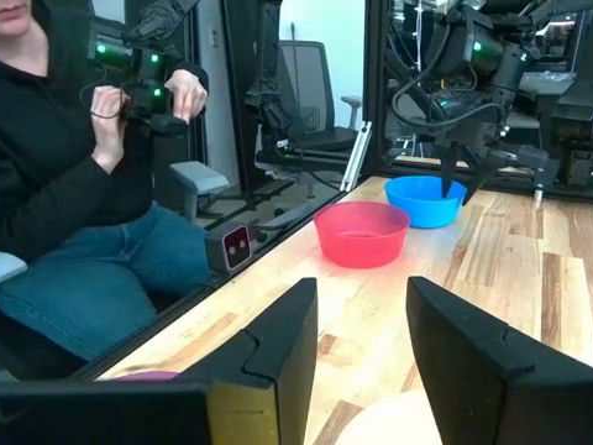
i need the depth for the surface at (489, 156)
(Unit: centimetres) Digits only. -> 48.9
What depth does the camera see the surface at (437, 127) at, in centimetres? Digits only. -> 46.4
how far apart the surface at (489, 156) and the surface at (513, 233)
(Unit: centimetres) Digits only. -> 12.4
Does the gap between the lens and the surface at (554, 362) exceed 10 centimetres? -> no
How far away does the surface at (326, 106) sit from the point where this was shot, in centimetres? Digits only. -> 273.2
